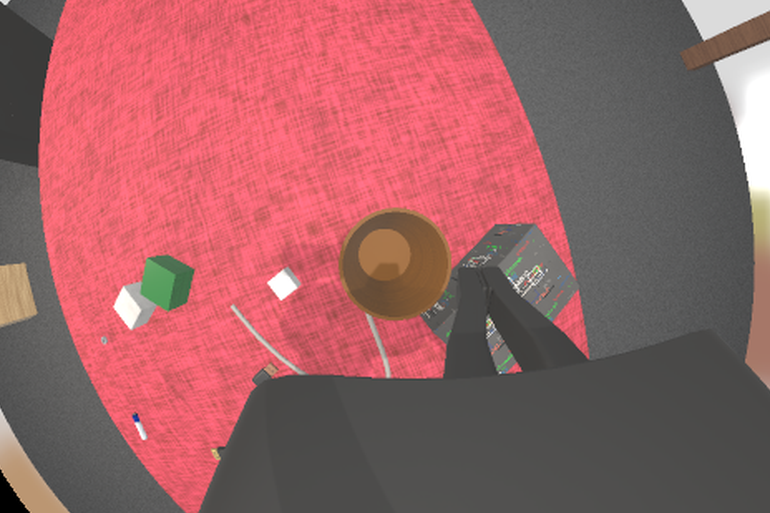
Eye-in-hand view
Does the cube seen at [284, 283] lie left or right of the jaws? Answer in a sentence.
Relative to the end effector, the cube seen at [284, 283] falls on the left.
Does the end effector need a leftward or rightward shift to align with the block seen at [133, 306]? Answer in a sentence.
To reach the block seen at [133, 306], the hand has to go left.
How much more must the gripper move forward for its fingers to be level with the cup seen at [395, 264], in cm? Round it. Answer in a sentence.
The approach depth from the fingertips to the cup seen at [395, 264] is about 16cm.
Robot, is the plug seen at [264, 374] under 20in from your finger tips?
Yes.
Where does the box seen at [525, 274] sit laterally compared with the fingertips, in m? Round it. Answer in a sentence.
The off-center distance of the box seen at [525, 274] from the gripper centerline is 0.07m to the right.
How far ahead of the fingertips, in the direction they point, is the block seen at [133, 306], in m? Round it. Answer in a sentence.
The gripper's remaining advance to be level with the block seen at [133, 306] is 0.06m.
